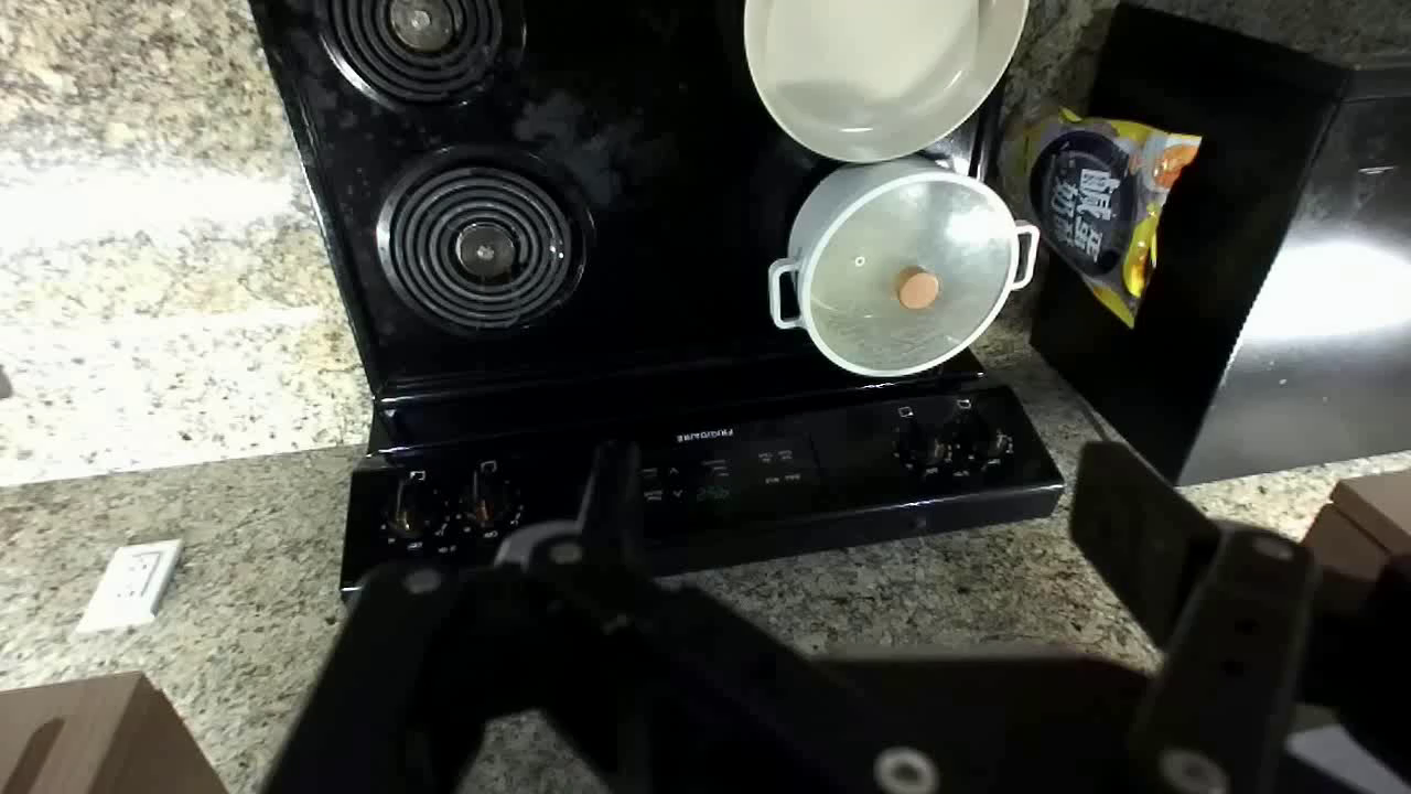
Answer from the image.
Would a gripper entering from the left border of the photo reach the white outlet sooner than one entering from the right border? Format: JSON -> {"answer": "yes"}
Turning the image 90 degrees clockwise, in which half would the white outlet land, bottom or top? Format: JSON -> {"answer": "top"}
